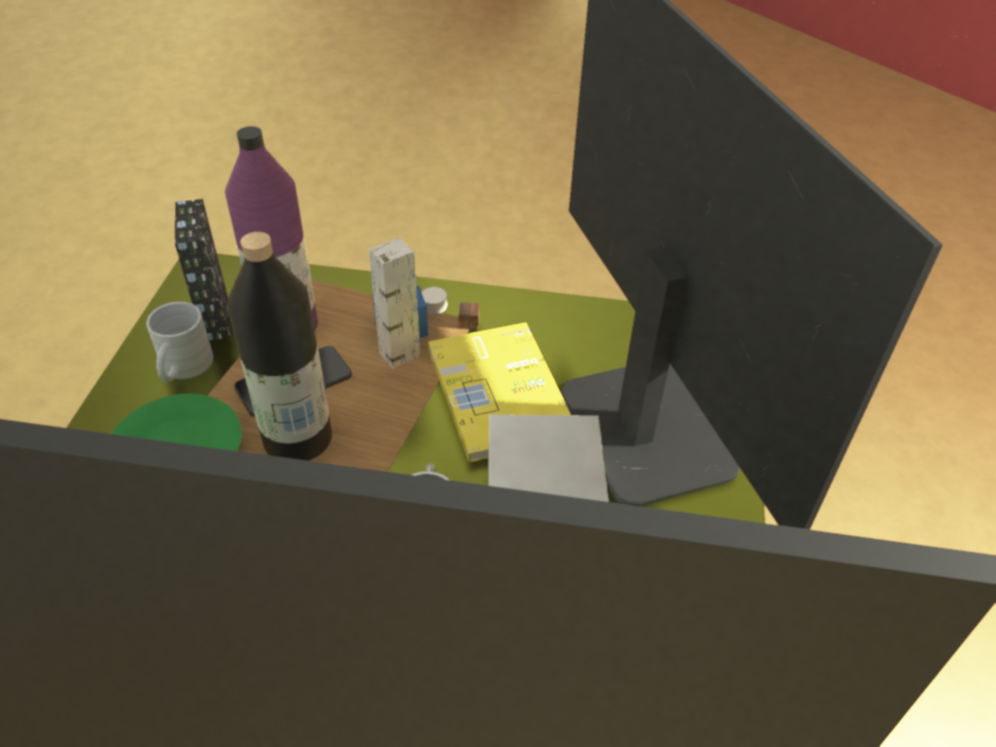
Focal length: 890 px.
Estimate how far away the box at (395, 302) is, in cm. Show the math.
Physical size ≈ 5.6 cm
Opposite edges: (374, 305), (417, 300)
Size in the image = √((417 − 374)² + (305 − 300)²) = 43 px
Distance = focal length × physical size / size in the image = 890 × 5.6 / 43 = 115.9 cm
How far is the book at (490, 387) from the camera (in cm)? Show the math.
Physical size ≈ 14.7 cm
Opposite edges: (448, 403), (547, 367)
Size in the image = √((547 − 448)² + (403 − 367)²) = 105 px
Distance = focal length × physical size / size in the image = 890 × 14.7 / 105 = 124.6 cm
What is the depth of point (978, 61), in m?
3.315
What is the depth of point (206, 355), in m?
1.212
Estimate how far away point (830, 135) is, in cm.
320.5
